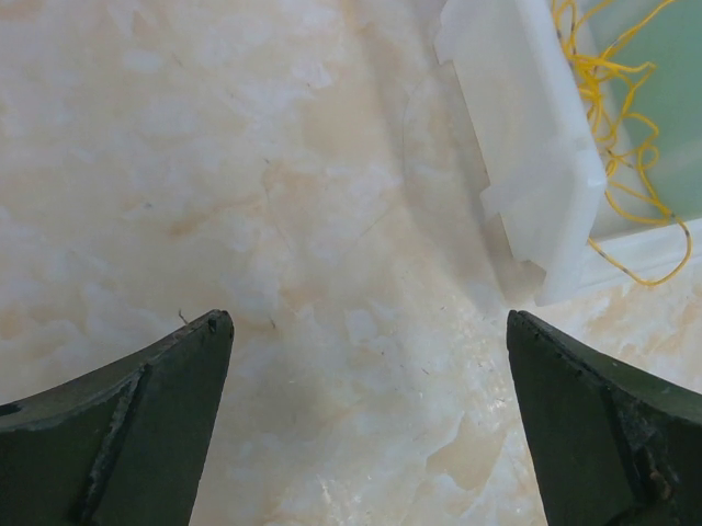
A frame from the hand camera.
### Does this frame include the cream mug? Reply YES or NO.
NO.

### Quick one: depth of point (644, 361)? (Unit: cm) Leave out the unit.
24.8

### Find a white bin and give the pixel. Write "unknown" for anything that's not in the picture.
(524, 163)

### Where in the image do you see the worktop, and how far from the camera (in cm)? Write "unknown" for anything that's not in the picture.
(224, 163), 22.8 cm

